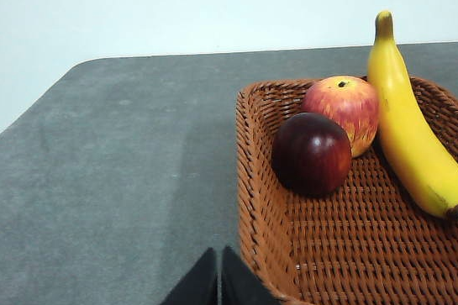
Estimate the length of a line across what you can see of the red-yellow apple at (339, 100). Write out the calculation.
True size ≈ 7.0 cm
Endpoints: (318, 80), (375, 133)
Size in the image = √((375 − 318)² + (133 − 80)²) = 78 px
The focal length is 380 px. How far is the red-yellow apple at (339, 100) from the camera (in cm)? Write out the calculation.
Depth = focal length × true size / size in the image = 380 × 7.0 / 78 = 34.1 cm
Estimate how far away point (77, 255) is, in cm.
28.7
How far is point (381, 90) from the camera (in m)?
0.349
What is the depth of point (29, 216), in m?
0.328
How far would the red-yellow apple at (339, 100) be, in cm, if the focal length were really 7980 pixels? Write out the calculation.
Depth = focal length × true size / size in the image = 7980 × 7.0 / 78 = 716.2 cm
